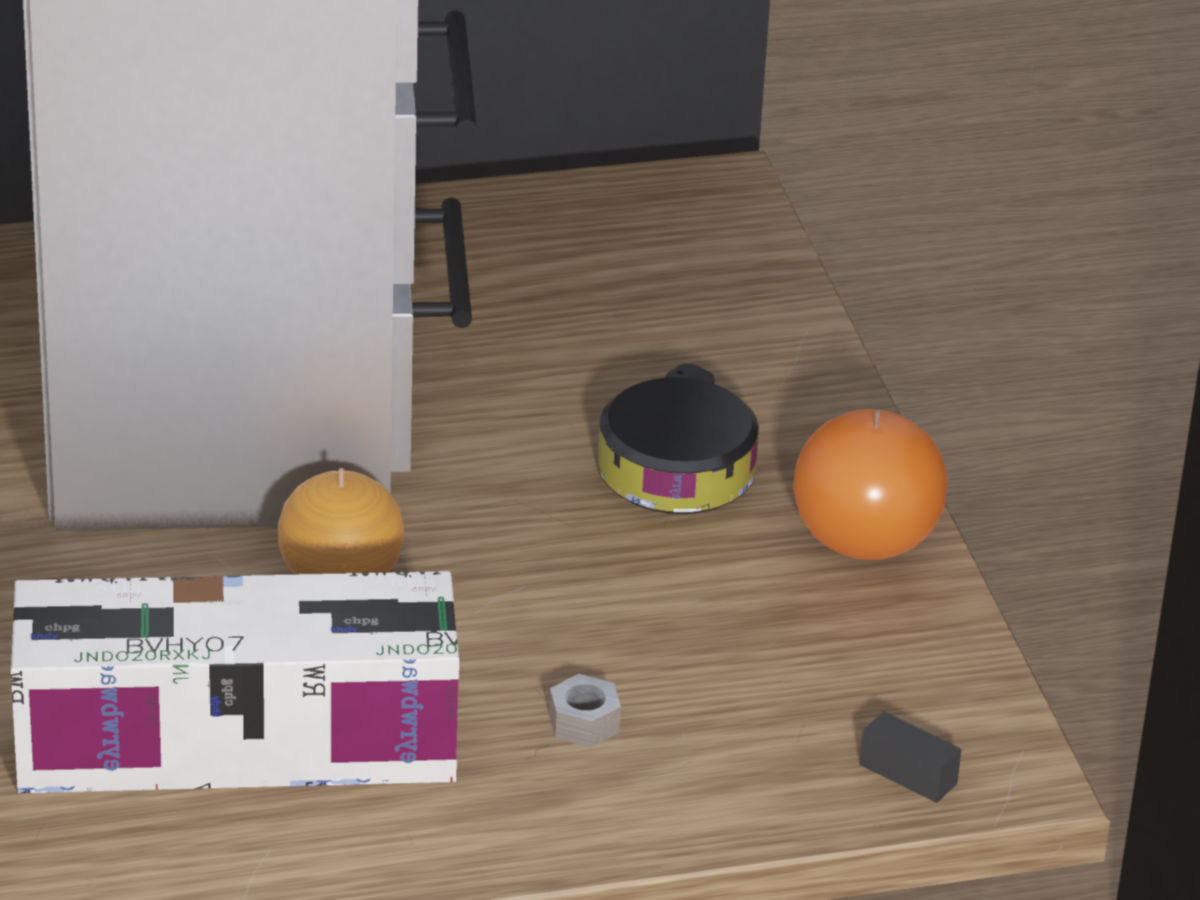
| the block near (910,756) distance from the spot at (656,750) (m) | 0.13 |
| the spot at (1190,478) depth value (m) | 2.70 |
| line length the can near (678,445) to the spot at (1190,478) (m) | 0.65 |
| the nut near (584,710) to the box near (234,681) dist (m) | 0.19 |
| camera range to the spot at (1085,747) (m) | 3.18 |
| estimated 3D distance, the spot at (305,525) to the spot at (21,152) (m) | 0.43 |
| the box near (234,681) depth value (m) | 1.94 |
